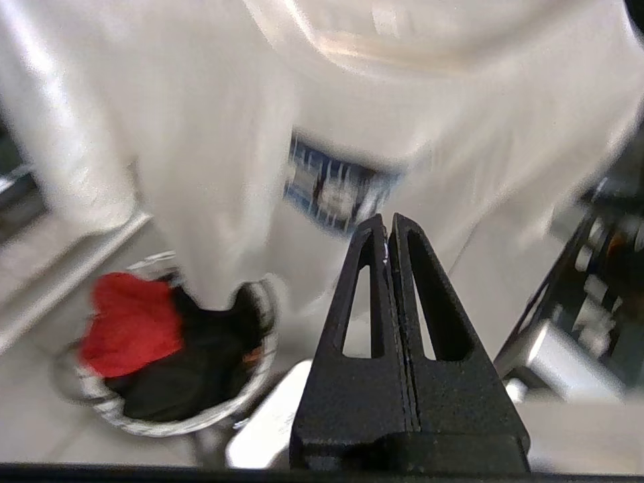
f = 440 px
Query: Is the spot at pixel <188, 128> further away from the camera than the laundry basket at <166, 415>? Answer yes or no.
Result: No.
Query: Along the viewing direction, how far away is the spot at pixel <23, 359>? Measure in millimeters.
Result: About 1002 millimeters.
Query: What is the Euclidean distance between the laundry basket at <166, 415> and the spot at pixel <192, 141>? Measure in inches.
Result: About 24.2 inches.
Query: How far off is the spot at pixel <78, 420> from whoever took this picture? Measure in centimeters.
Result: About 95.2 centimeters.
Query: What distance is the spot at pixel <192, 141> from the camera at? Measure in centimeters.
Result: About 42.7 centimeters.
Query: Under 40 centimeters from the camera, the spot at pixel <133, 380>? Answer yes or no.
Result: No.
